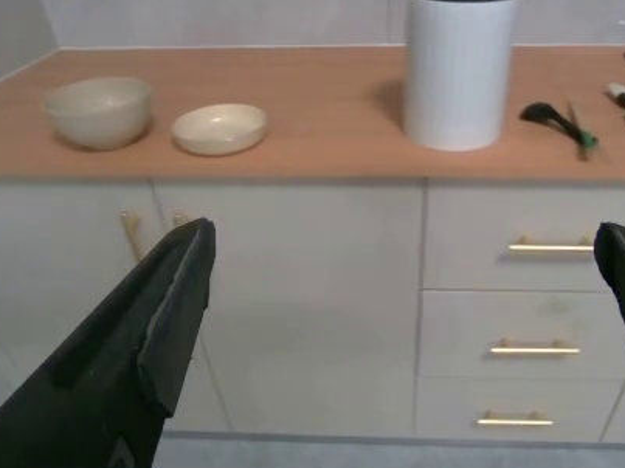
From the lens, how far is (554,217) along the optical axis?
2.138 feet

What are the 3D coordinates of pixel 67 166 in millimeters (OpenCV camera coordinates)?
(-318, -88, 708)

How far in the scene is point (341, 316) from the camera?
822 millimetres

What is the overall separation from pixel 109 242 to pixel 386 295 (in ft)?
1.40

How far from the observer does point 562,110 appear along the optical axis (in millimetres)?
734

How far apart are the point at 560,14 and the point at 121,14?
36.61 inches

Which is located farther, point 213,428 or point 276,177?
point 213,428

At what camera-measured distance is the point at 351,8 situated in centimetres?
106.1

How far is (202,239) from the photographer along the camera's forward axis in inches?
4.69

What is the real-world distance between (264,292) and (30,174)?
35.6 cm

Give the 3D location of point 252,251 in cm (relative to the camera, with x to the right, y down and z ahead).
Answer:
(-8.7, 2.7, 76.8)

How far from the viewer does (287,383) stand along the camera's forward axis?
0.95 m

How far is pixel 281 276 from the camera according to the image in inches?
31.06

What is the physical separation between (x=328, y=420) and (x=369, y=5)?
85.1 centimetres

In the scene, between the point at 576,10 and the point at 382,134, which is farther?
the point at 576,10

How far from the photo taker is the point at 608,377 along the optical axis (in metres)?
0.83

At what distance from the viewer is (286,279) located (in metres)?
0.79

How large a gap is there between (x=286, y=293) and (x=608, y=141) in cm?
52.0

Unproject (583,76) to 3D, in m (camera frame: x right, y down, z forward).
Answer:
(0.478, -0.279, 0.849)

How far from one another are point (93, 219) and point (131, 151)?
12.6 cm

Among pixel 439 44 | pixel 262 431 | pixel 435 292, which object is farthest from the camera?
pixel 262 431

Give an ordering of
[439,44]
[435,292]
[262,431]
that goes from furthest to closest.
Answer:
[262,431] > [435,292] > [439,44]

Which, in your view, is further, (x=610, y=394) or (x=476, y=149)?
(x=610, y=394)
